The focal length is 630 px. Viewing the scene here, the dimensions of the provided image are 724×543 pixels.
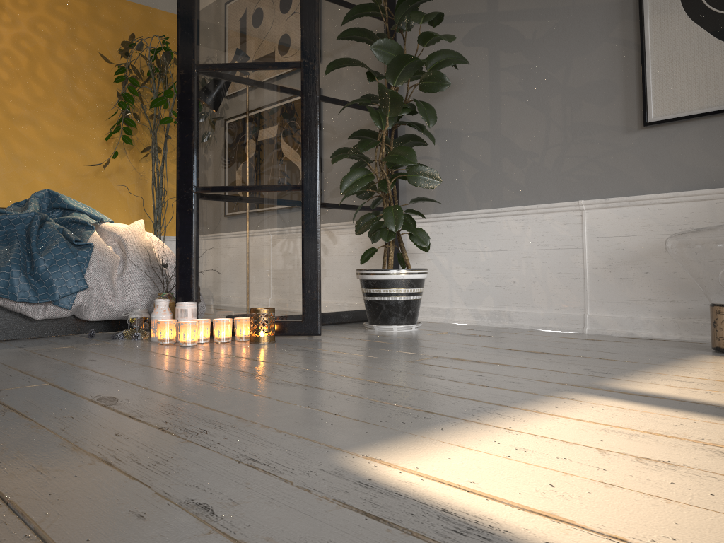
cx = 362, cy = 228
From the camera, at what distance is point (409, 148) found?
2.72 m

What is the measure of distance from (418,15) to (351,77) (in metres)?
0.72

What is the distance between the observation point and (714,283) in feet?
6.90

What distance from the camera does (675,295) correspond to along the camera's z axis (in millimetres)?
2552

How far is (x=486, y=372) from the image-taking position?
5.89 feet

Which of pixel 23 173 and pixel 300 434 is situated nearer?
pixel 300 434

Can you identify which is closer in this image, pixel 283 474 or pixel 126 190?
pixel 283 474

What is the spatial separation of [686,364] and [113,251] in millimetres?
2546

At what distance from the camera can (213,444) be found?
1.10m

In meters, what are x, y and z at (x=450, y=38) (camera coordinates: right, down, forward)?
(0.37, -0.79, 2.59)

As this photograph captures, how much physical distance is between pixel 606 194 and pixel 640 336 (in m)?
0.63

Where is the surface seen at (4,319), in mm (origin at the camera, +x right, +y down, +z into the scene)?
(-1560, 395, 2731)

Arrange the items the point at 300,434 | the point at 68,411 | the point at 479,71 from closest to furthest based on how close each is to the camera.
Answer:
the point at 300,434 → the point at 68,411 → the point at 479,71

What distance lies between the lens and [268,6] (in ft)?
9.27

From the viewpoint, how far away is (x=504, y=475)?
92 centimetres

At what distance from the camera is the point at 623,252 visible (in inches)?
107

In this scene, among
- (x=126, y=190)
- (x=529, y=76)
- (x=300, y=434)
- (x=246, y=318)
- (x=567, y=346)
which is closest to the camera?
(x=300, y=434)

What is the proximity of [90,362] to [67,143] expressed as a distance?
3.46 m

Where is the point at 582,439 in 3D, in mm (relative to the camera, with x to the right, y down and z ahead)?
(390, 373, 1108)

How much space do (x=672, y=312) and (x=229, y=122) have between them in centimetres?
205

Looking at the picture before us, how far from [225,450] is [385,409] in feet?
1.34

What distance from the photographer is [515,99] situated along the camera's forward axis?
10.3 ft
